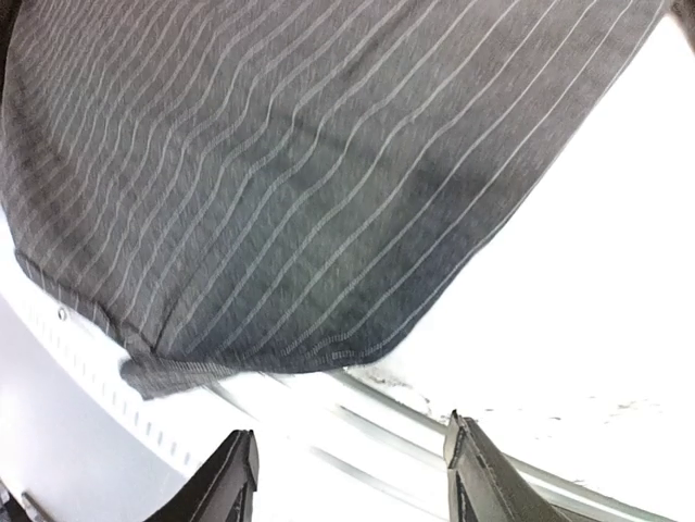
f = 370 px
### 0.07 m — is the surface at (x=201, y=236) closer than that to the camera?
no

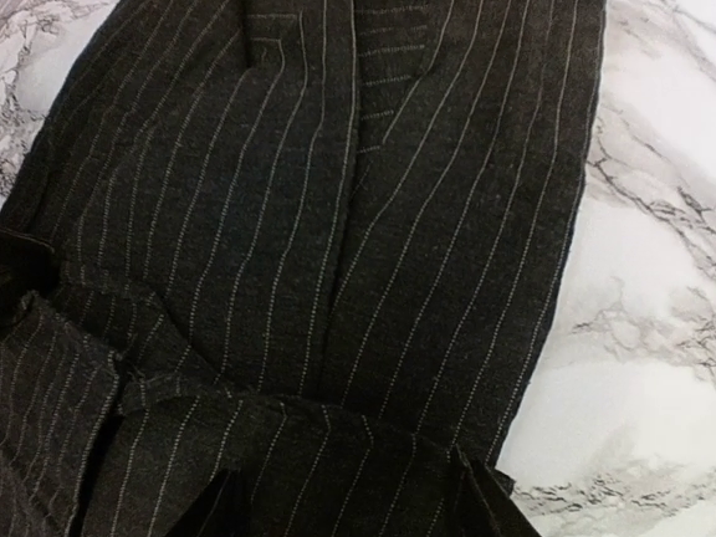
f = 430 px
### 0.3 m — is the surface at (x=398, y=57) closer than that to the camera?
yes

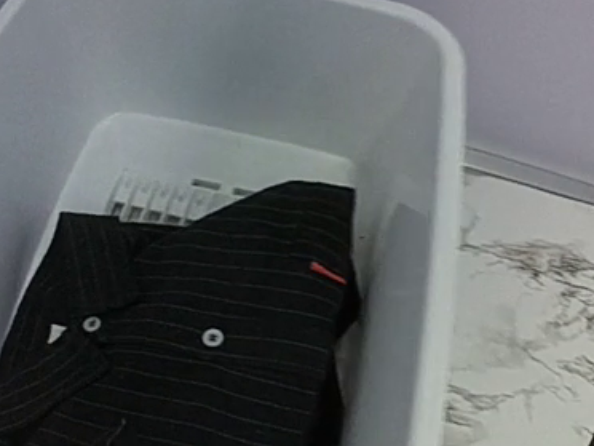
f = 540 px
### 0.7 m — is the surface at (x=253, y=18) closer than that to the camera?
yes

